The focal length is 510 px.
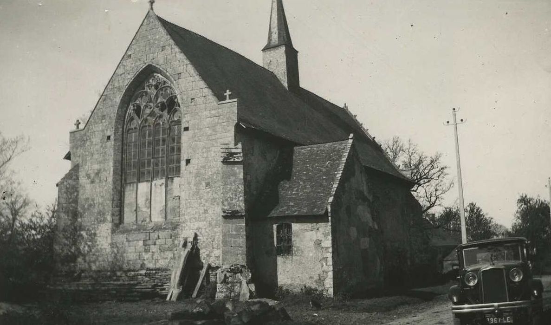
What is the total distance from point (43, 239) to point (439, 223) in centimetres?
4506

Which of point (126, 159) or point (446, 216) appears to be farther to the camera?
point (446, 216)

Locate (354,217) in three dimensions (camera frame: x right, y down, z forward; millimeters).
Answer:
(3278, 2285, 21172)

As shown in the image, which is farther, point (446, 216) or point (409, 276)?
point (446, 216)

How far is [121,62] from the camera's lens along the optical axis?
2331cm

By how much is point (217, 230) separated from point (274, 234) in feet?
7.16

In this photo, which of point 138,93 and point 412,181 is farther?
point 412,181

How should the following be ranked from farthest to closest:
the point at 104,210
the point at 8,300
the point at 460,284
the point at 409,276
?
the point at 409,276, the point at 104,210, the point at 8,300, the point at 460,284

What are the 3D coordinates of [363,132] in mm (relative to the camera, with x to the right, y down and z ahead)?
(6245, -2131, 36281)

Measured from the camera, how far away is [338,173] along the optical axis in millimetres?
20359

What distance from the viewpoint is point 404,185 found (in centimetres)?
3331

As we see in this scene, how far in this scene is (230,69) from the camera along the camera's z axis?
25469 millimetres

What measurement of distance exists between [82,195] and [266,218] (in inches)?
354

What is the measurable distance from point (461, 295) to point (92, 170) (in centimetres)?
1719

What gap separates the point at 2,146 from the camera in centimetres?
2373

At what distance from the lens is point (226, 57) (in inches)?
1051

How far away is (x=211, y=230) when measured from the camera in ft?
65.0

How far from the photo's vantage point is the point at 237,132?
20.2 metres

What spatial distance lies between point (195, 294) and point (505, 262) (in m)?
11.3

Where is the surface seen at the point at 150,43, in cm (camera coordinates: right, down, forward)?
(-558, -528, 2269)

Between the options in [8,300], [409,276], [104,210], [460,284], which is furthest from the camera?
[409,276]

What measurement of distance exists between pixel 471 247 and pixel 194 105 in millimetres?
12723

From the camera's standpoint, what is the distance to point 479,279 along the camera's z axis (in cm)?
1159
